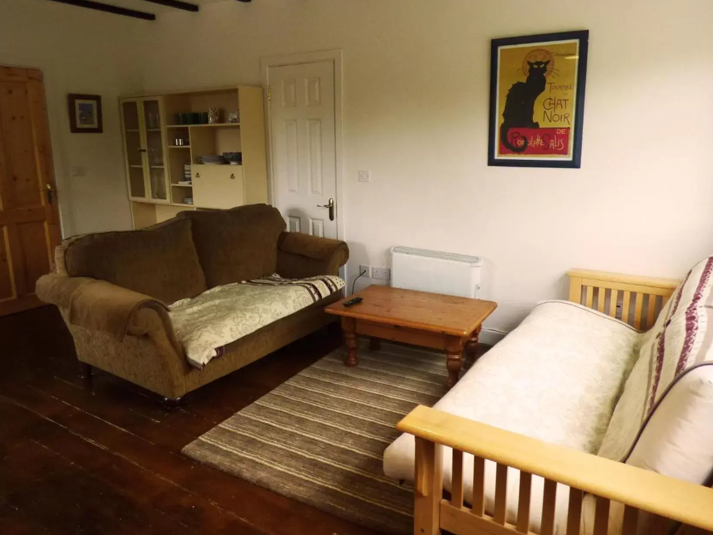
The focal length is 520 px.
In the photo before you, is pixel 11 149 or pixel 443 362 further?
pixel 11 149

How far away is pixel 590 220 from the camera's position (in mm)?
3118

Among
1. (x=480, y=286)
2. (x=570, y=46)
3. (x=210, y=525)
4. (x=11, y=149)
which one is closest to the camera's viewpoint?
(x=210, y=525)

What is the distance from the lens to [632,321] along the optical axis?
3.05 m

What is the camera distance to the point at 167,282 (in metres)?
3.27

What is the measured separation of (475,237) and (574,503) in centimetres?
243

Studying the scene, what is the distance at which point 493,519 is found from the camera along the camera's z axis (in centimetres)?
147

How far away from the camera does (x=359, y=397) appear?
292cm

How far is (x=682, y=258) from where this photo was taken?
2.87 m

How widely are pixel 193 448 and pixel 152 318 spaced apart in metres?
0.64

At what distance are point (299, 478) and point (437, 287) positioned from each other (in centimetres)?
180

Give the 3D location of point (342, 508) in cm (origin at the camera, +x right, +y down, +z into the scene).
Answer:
(-5, 94, 207)

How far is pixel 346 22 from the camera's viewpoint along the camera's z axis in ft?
12.5

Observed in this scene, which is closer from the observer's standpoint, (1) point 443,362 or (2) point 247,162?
(1) point 443,362

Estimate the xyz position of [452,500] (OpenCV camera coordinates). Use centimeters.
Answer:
(28, 67, 151)

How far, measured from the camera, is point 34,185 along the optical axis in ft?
14.8

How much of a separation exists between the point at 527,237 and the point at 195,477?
237cm

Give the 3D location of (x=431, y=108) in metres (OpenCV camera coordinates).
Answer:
(0.53, -1.11, 3.55)

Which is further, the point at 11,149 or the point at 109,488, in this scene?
the point at 11,149

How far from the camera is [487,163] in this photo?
340 cm

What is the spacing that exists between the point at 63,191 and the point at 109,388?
2.45m

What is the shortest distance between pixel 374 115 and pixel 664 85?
6.24 feet

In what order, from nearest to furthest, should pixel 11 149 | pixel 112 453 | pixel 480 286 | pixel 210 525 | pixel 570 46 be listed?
pixel 210 525, pixel 112 453, pixel 570 46, pixel 480 286, pixel 11 149
